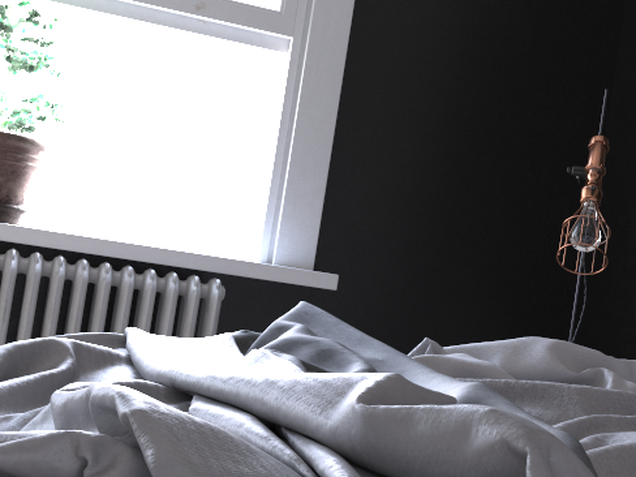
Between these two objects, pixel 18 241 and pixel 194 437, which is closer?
pixel 194 437

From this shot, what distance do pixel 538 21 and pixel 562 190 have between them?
82cm

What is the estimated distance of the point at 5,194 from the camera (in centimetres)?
462

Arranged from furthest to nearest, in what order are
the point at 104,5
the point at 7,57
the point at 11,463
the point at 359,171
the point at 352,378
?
1. the point at 359,171
2. the point at 104,5
3. the point at 7,57
4. the point at 352,378
5. the point at 11,463

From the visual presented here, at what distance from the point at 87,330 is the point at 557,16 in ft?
8.63

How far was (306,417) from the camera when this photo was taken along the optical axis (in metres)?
1.21

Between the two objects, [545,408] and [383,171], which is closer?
[545,408]

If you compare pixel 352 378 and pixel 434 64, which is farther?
pixel 434 64

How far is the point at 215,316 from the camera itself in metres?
4.72

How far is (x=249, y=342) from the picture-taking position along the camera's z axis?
236 cm

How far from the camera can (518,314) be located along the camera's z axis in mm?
5471

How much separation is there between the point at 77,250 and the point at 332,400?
3607mm

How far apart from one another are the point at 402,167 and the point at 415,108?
0.92 feet

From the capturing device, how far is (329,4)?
16.7 feet

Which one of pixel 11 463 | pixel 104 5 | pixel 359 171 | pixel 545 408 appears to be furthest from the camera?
pixel 359 171

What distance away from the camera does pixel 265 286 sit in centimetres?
517

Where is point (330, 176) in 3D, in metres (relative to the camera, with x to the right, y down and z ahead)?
(0.06, -0.28, 5.24)

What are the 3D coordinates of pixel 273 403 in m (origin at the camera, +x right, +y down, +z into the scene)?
(-0.05, 0.18, 1.28)

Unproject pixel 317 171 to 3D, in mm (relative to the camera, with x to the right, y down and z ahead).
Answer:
(1, -292, 5078)

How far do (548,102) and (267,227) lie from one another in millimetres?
1524

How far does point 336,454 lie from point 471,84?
4.43 m

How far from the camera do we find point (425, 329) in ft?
17.6

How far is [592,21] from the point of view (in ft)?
18.3
